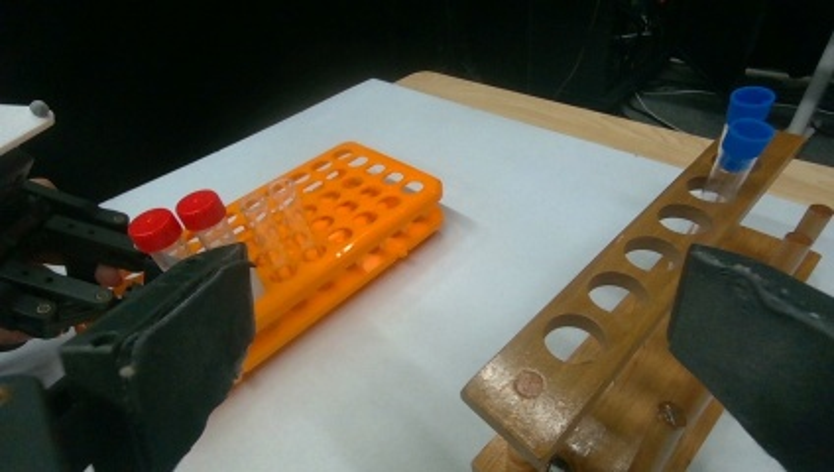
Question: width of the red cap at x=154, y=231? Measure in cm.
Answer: Somewhere near 2.0cm.

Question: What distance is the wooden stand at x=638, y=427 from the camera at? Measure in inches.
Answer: The wooden stand at x=638, y=427 sits about 7.8in away.

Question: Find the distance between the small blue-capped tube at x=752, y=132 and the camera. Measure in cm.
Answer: Looks like 18.7cm.

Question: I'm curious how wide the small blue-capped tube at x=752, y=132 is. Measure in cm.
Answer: Somewhere near 1.5cm.

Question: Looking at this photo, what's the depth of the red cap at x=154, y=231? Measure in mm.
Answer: It's 193mm away.

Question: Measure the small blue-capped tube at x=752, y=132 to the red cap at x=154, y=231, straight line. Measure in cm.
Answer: About 27.0cm apart.

